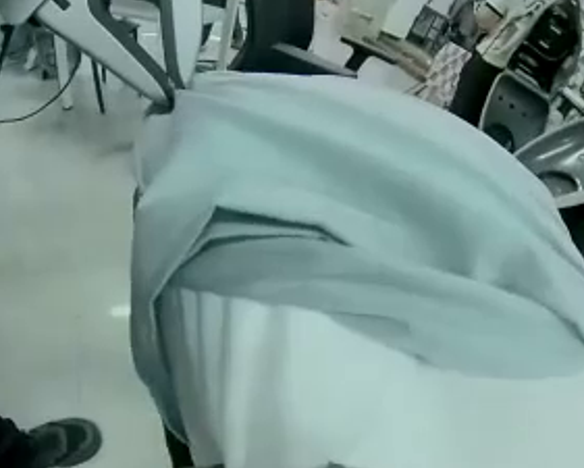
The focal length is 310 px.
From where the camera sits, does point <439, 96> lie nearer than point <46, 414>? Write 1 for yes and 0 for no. 0
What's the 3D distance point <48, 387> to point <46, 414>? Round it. 0.08 m
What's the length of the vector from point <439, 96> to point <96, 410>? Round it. 3.01 m
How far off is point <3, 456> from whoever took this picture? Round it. 0.38 m
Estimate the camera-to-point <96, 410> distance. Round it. 0.65 m
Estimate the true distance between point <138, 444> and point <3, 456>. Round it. 0.33 m
